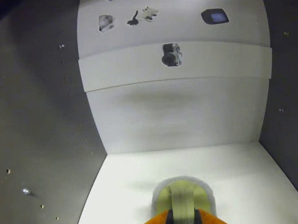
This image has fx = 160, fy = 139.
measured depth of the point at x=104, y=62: 26.9 cm
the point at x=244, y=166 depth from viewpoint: 23.4 cm
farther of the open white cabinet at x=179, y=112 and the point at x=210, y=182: the open white cabinet at x=179, y=112
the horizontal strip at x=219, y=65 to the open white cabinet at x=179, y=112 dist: 12.0 cm
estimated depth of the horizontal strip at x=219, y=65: 24.9 cm
